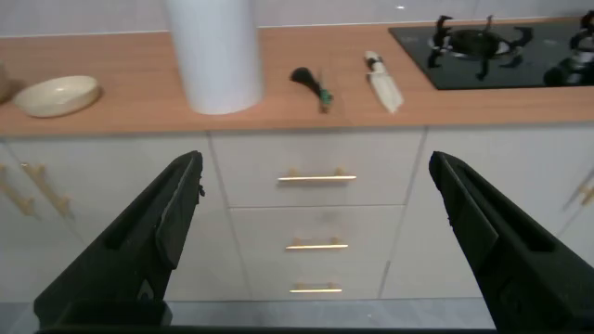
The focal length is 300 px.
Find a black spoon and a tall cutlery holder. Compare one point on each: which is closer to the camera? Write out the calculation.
Black spoon: pixel (311, 83), depth ≈ 57.3 cm
Tall cutlery holder: pixel (213, 56), depth ≈ 45.3 cm
Depths: 45.3 < 57.3
Closer: tall cutlery holder
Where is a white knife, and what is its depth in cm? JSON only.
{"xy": [382, 83], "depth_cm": 56.9}
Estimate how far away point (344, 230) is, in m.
0.70
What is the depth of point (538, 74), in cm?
60.3
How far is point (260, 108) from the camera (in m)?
0.53
